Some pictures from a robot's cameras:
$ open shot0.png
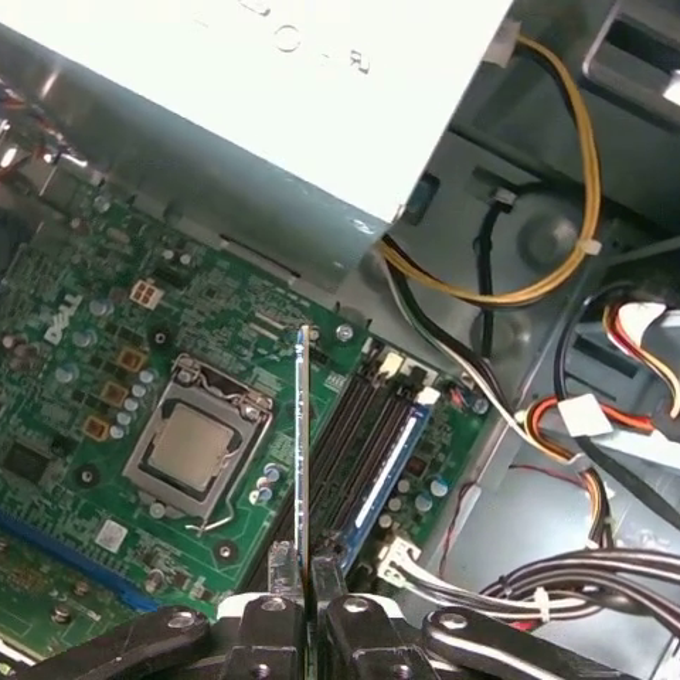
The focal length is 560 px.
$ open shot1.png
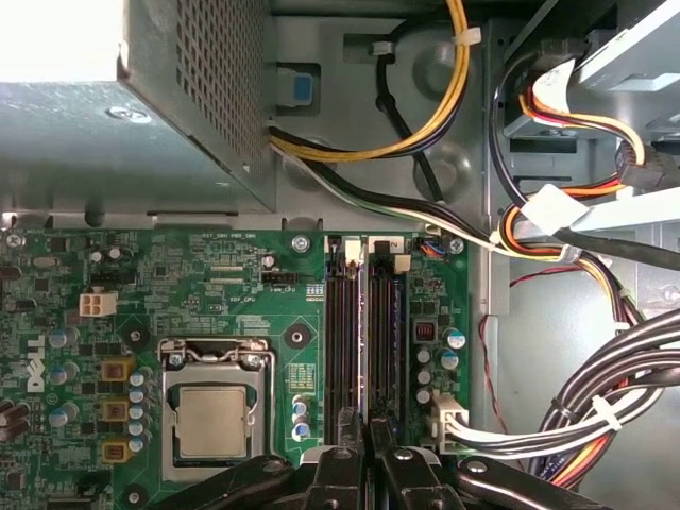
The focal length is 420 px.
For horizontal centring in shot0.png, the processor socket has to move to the right.
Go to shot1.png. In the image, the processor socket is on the left.
